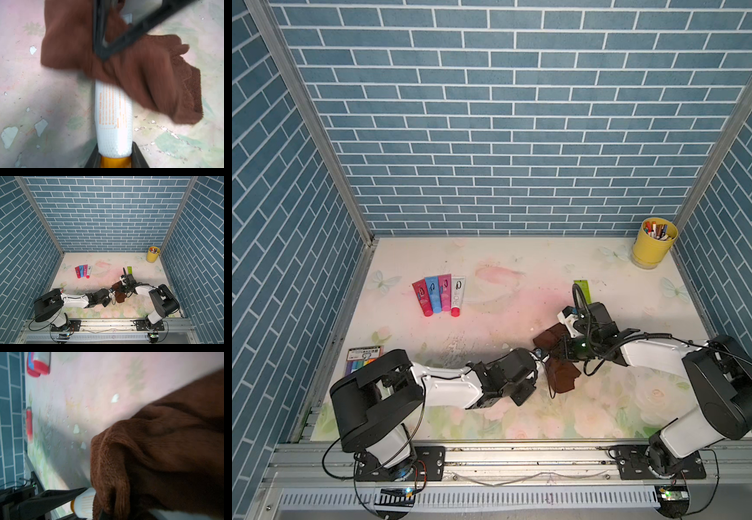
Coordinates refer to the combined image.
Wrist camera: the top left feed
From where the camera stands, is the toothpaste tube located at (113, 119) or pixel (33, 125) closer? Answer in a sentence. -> Pretty sure it's the toothpaste tube located at (113, 119).
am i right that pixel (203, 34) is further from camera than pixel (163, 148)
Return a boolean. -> true
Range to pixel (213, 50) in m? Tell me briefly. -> Close to 0.114 m.
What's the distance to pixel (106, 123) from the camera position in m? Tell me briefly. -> Somewhere near 0.077 m.
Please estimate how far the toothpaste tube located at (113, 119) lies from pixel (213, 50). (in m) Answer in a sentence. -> They're about 0.147 m apart.
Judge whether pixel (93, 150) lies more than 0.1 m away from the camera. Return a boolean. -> false
